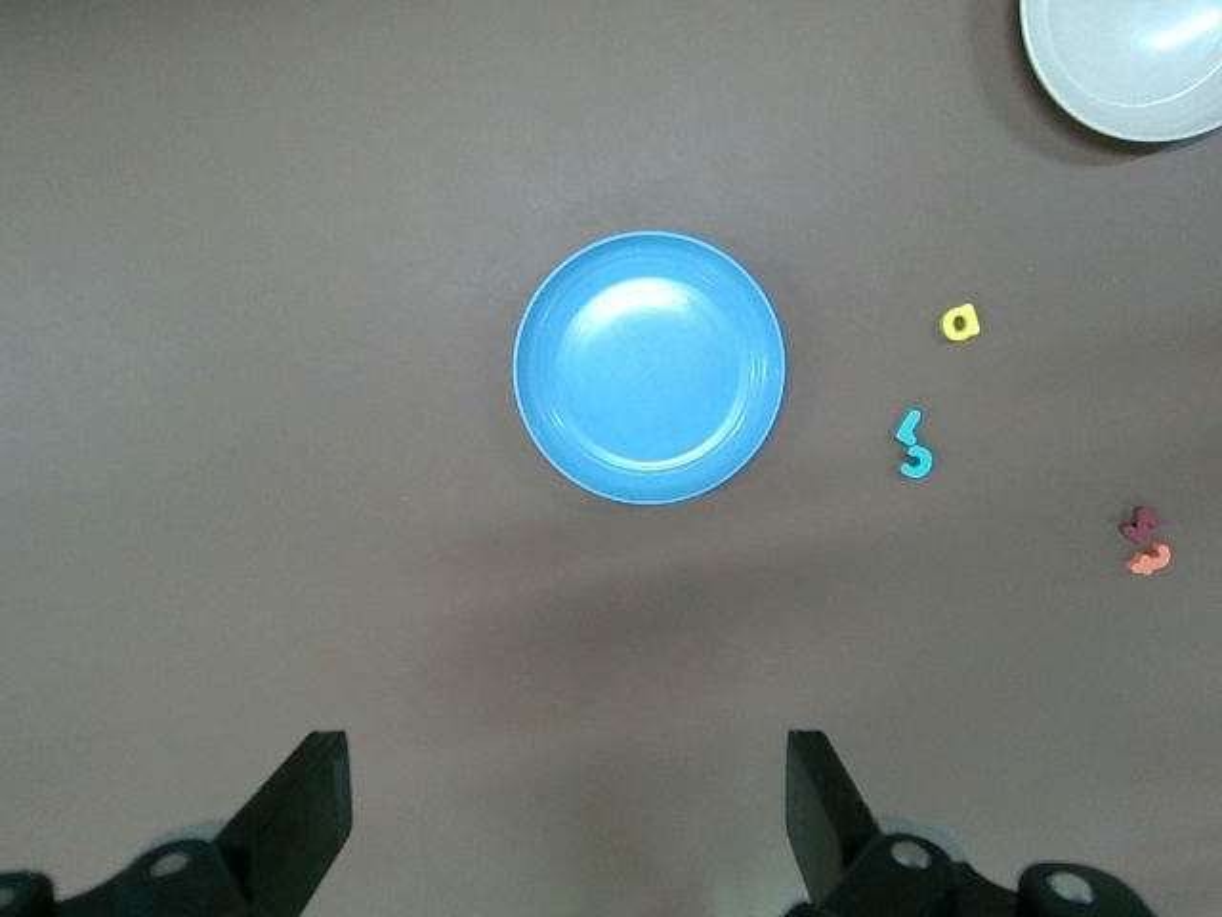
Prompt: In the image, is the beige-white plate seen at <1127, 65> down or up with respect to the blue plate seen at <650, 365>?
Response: Up.

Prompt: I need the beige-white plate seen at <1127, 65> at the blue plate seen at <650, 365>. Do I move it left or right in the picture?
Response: Left.

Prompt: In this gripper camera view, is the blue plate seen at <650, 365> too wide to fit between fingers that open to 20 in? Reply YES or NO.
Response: NO.

